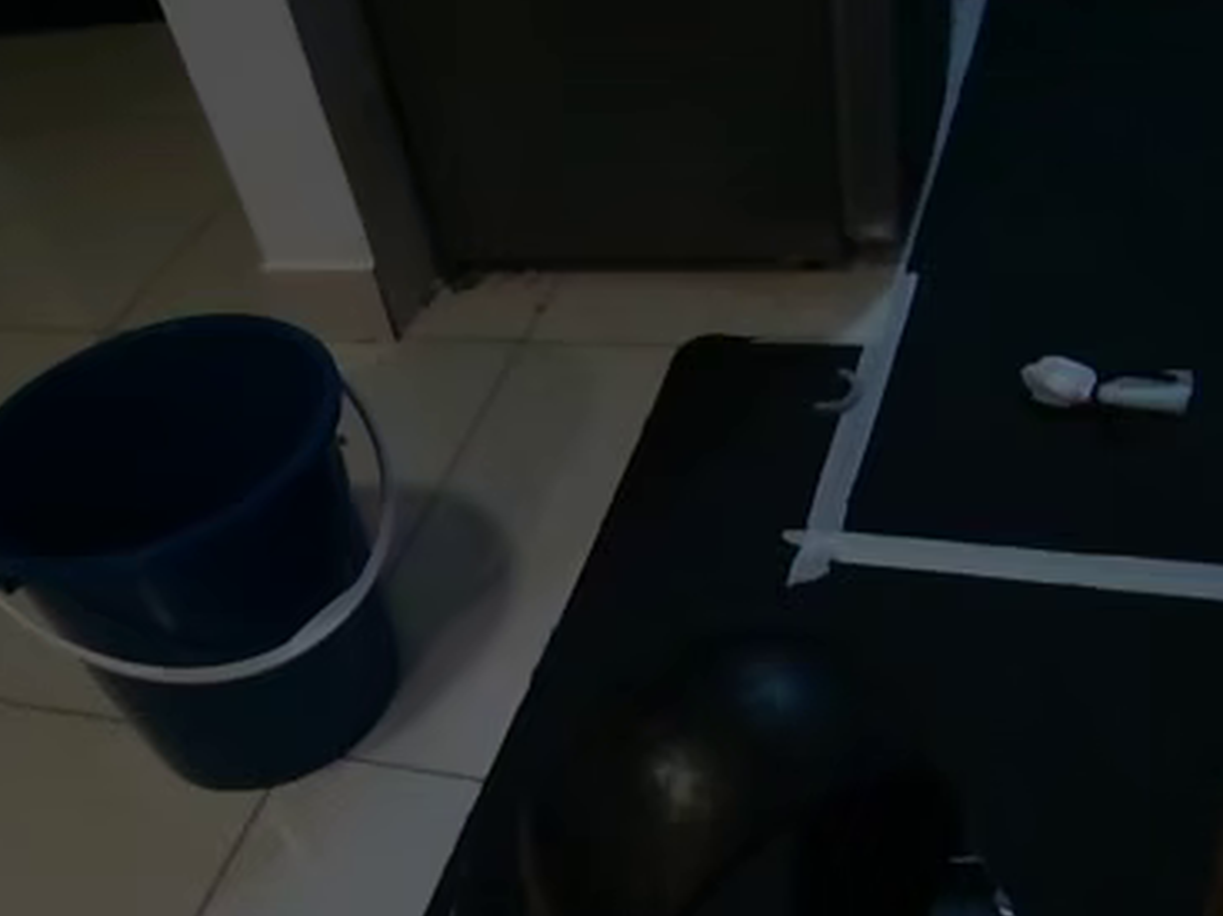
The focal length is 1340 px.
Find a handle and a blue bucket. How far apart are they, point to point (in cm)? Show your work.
Handle: at (351, 594), depth ≈ 86.7 cm
Blue bucket: at (158, 494), depth ≈ 97.8 cm
Difference in the image plane ≈ 17.6 cm
Depth difference = 97.8 - 86.7 = 11.1 cm
Distance = √(difference in the image plane² + depth difference²) = √(17.6² + 11.1²) = 20.8 cm
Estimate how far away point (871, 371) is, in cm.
110.4
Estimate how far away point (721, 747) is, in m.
0.07
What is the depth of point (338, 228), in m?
1.22
